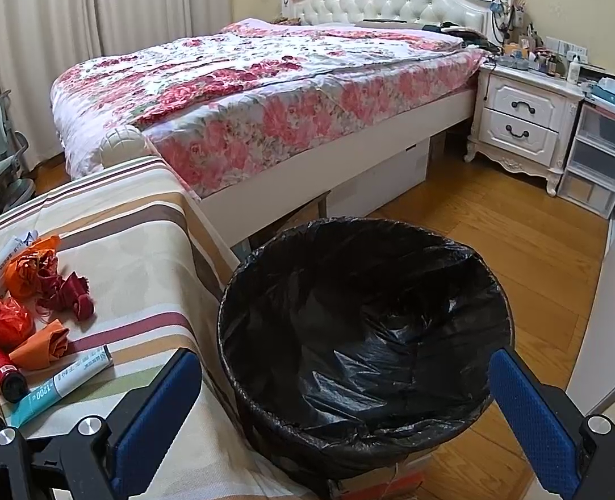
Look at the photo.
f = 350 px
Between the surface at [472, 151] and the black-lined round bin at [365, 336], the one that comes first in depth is the black-lined round bin at [365, 336].
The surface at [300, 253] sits 40 cm from the camera.
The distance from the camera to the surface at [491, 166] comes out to 165 cm.
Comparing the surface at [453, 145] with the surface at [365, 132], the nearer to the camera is the surface at [365, 132].
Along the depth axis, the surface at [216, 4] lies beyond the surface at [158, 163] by 211 cm.
